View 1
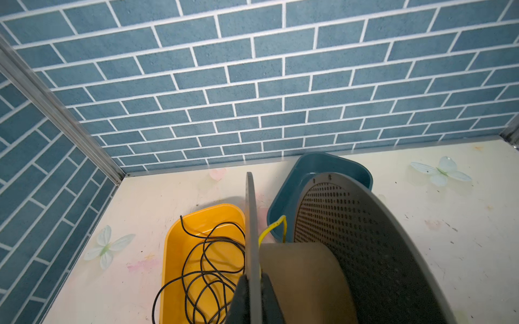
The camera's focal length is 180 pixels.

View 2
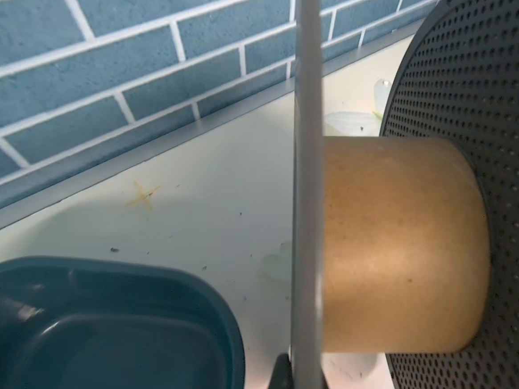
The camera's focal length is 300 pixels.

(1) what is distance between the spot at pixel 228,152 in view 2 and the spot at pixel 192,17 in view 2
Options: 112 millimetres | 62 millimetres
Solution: 112 millimetres
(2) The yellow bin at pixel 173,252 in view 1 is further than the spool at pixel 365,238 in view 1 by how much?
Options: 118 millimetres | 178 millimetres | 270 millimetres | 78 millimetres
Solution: 270 millimetres
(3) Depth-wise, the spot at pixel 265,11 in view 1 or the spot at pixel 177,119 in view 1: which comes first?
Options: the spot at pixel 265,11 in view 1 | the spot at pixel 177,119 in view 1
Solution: the spot at pixel 265,11 in view 1
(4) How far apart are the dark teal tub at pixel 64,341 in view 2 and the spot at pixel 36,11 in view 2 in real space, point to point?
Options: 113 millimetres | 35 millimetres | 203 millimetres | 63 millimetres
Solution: 203 millimetres
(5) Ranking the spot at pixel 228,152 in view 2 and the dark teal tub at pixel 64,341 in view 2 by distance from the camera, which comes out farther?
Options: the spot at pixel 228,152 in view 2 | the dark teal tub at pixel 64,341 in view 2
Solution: the spot at pixel 228,152 in view 2
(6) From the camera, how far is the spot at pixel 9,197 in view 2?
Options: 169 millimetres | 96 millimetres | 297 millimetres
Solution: 297 millimetres
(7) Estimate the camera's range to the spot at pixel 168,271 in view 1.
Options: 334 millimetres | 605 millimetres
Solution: 334 millimetres
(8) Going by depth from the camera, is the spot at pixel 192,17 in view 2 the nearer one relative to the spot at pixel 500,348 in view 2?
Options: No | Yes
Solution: No
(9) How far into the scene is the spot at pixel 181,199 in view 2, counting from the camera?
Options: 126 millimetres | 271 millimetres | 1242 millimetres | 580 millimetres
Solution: 271 millimetres
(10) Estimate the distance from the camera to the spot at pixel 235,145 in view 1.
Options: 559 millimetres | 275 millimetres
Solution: 559 millimetres
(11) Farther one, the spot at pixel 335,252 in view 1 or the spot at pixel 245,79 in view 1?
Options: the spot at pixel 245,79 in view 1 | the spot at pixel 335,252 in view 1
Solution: the spot at pixel 245,79 in view 1
